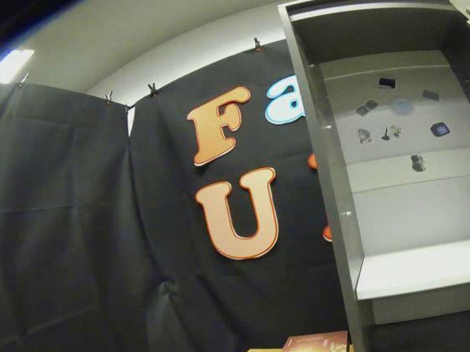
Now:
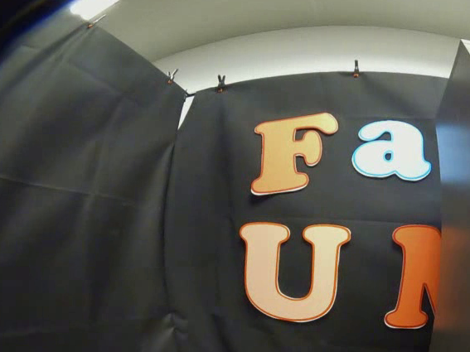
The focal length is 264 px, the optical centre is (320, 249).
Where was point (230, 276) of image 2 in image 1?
[200, 236]
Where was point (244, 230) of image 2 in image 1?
[198, 195]
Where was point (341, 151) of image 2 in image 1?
[256, 112]
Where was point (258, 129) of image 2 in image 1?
[189, 116]
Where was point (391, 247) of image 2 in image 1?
[310, 171]
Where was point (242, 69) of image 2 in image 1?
[170, 71]
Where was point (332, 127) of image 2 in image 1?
[245, 96]
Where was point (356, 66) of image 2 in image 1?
[256, 42]
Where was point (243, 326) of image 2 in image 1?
[220, 276]
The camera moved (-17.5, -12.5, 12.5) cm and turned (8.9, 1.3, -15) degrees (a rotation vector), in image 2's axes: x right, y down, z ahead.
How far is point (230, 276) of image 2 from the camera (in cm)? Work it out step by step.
Match in image 1: (200, 236)
Lens distortion: too large to triangulate
Estimated depth ≈ 75.1 cm
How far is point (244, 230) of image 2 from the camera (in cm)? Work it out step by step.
Match in image 1: (198, 195)
Lens distortion: too large to triangulate
Estimated depth ≈ 73.4 cm
